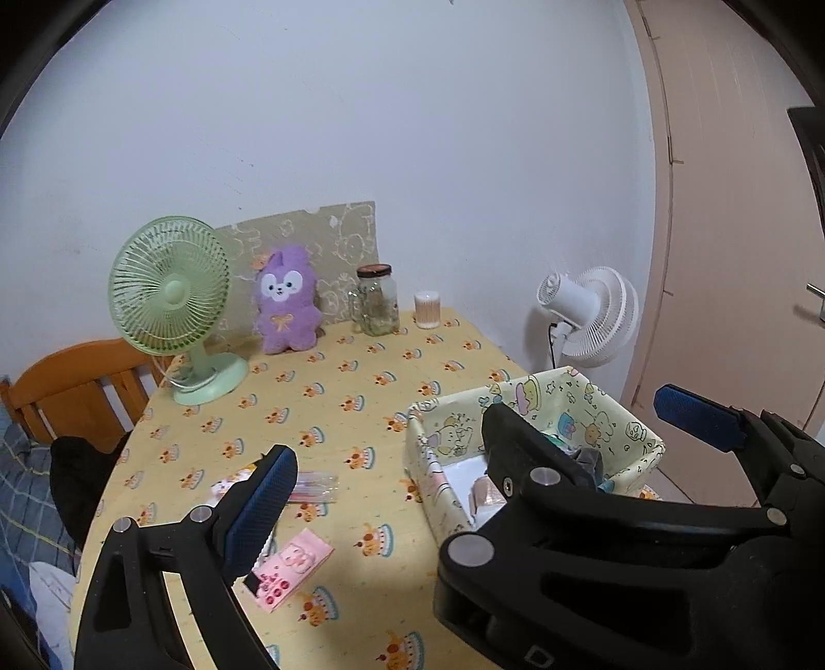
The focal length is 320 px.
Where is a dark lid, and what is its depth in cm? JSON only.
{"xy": [374, 270], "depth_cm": 60.7}
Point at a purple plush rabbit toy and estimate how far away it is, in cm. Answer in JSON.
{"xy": [284, 289], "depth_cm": 58.7}
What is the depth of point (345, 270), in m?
0.700
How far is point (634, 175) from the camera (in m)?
0.794
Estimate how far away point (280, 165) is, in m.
0.540
